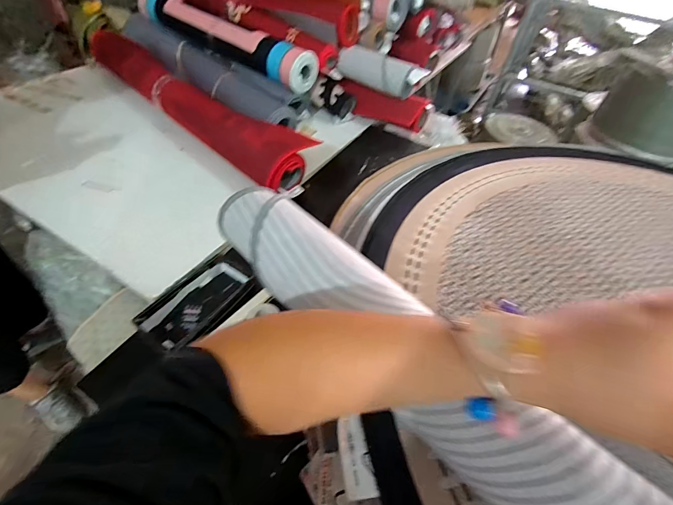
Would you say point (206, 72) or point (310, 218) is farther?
point (206, 72)

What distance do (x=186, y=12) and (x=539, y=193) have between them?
1.449 metres

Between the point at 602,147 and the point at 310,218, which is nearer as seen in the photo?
the point at 310,218

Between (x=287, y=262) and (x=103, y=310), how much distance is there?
2.983ft

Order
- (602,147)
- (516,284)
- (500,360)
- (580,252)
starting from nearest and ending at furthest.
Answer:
1. (500,360)
2. (516,284)
3. (580,252)
4. (602,147)

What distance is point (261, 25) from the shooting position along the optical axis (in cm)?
129.7

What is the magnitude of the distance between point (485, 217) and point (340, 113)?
0.862 meters

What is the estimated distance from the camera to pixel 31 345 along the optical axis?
1.292 metres

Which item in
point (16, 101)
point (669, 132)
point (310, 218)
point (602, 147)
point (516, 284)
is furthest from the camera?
point (602, 147)

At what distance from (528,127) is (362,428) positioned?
226.2 centimetres

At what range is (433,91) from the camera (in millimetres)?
2023

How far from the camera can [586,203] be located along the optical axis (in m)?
0.617

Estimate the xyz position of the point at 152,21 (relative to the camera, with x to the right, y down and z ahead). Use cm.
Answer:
(-81.1, -102.0, 151.5)

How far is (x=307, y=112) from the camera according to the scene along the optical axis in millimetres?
1264

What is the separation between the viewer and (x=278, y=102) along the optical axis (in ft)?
4.067

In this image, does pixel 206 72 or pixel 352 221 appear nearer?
pixel 352 221

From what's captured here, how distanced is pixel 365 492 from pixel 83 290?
3.612 ft

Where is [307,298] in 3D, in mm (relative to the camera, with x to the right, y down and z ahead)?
(-28, 45, 333)

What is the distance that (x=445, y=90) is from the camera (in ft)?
8.526

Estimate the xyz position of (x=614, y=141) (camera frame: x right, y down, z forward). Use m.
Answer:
(1.236, -0.491, 1.525)

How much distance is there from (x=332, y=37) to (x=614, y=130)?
1290 mm

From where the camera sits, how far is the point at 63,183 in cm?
91.0

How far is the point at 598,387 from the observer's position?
0.167m
